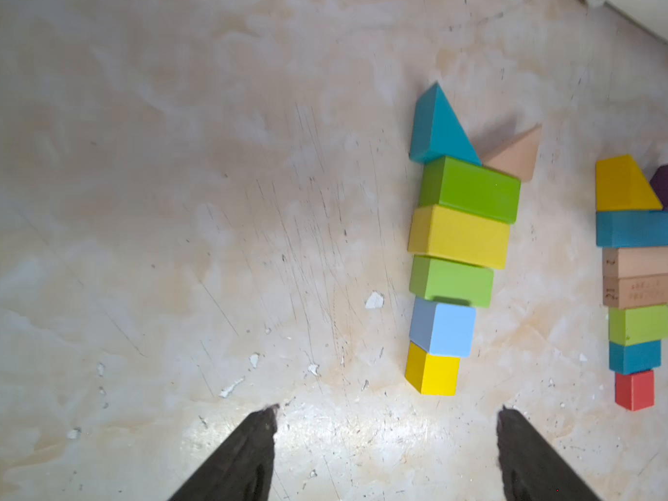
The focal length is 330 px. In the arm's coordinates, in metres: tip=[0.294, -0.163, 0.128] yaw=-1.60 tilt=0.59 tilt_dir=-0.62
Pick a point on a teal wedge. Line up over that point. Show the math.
Teal wedge: pixel (438, 128)
Where the gripper would land: (315, 335)
Gap right in the picture ≈ 0.070 m
Gap up in the picture ≈ 0.119 m
Picture right, in the arm's axes = (cos(yaw), sin(yaw)) = (cos(-1.60), sin(-1.60)) = (-0.029, -1.000)
Picture up, in the arm's axes = (-sin(yaw), cos(yaw)) = (1.000, -0.029)
Move = gap right × picture right + gap up × picture up = 0.070 × (-0.029, -1.000) + 0.119 × (1.000, -0.029) = (0.117, -0.073) m
Goal = tip + move = (0.294, -0.163) + (0.117, -0.073) = (0.411, -0.236) m
Distance to move = √(0.117² + (-0.073)²) = 0.138 m
Lined up before moving (within 0.02 m)? 0.138 ≥ 0.02, so no
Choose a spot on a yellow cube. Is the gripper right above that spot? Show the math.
Yellow cube: pixel (433, 371)
Where the gripper would land: (315, 335)
Gap right in the picture ≈ 0.069 m
Gap up in the picture ≈ -0.021 m
Picture right, in the arm's axes = (cos(yaw), sin(yaw)) = (cos(-1.60), sin(-1.60)) = (-0.029, -1.000)
Picture up, in the arm's axes = (-sin(yaw), cos(yaw)) = (1.000, -0.029)
Move = gap right × picture right + gap up × picture up = 0.069 × (-0.029, -1.000) + (-0.021) × (1.000, -0.029) = (-0.023, -0.068) m
Goal = tip + move = (0.294, -0.163) + (-0.023, -0.068) = (0.271, -0.231) m
Distance to move = √((-0.023)² + (-0.068)²) = 0.072 m
Lined up (within 0.02 m)? 0.072 ≥ 0.02, so no
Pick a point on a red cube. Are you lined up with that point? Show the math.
Red cube: pixel (635, 390)
Where the gripper would land: (315, 335)
Gap right in the picture ≈ 0.274 m
Gap up in the picture ≈ -0.066 m
Picture right, in the arm's axes = (cos(yaw), sin(yaw)) = (cos(-1.60), sin(-1.60)) = (-0.029, -1.000)
Picture up, in the arm's axes = (-sin(yaw), cos(yaw)) = (1.000, -0.029)
Move = gap right × picture right + gap up × picture up = 0.274 × (-0.029, -1.000) + (-0.066) × (1.000, -0.029) = (-0.074, -0.272) m
Goal = tip + move = (0.294, -0.163) + (-0.074, -0.272) = (0.220, -0.435) m
Distance to move = √((-0.074)² + (-0.272)²) = 0.282 m
Lined up (within 0.02 m)? 0.282 ≥ 0.02, so no
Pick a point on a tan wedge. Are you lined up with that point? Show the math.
Tan wedge: pixel (517, 154)
Where the gripper would land: (315, 335)
Gap right in the picture ≈ 0.131 m
Gap up in the picture ≈ 0.110 m
Picture right, in the arm's axes = (cos(yaw), sin(yaw)) = (cos(-1.60), sin(-1.60)) = (-0.029, -1.000)
Picture up, in the arm's axes = (-sin(yaw), cos(yaw)) = (1.000, -0.029)
Move = gap right × picture right + gap up × picture up = 0.131 × (-0.029, -1.000) + 0.110 × (1.000, -0.029) = (0.106, -0.134) m
Goal = tip + move = (0.294, -0.163) + (0.106, -0.134) = (0.400, -0.297) m
Distance to move = √(0.106² + (-0.134)²) = 0.171 m
Lined up (within 0.02 m)? 0.171 ≥ 0.02, so no
